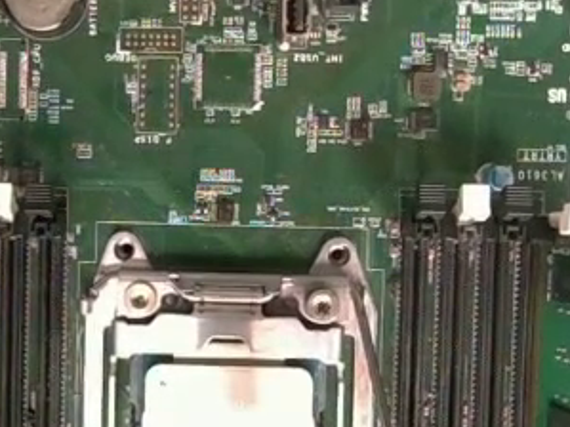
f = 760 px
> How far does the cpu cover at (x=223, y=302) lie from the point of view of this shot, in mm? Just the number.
193
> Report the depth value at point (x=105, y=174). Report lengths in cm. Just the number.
19.5
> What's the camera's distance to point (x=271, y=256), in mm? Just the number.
200
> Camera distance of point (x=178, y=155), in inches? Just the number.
7.8
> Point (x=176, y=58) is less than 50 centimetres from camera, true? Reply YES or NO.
YES
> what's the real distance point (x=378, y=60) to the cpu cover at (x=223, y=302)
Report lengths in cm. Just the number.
7.4
